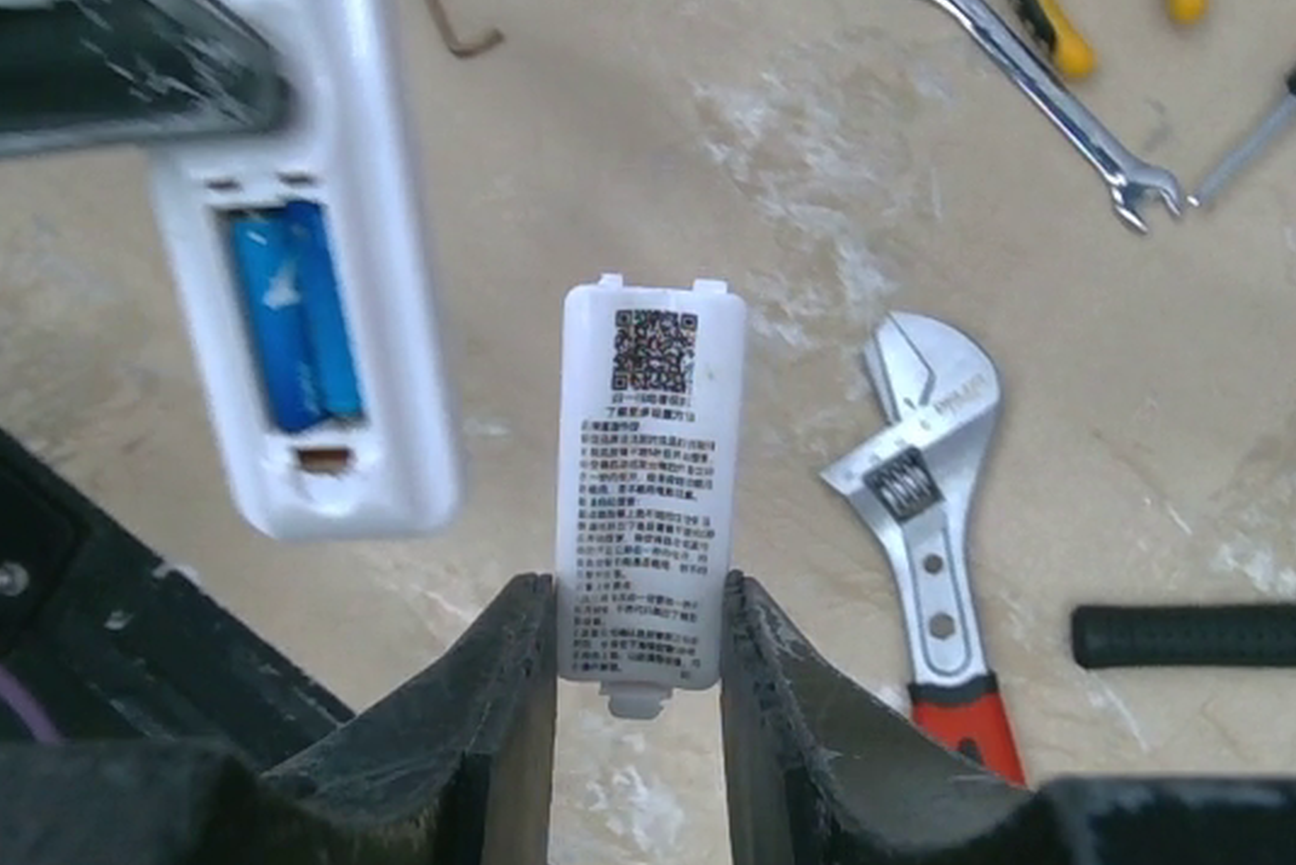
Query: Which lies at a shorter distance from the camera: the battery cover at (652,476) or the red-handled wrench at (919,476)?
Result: the battery cover
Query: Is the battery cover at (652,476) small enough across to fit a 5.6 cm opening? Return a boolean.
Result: true
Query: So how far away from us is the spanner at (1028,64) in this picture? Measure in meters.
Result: around 0.361 m
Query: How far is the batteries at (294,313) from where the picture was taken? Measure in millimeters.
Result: around 193 mm
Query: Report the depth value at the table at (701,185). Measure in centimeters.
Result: around 38.6 cm
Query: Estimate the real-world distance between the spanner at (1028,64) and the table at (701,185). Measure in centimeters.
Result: around 12.0 cm
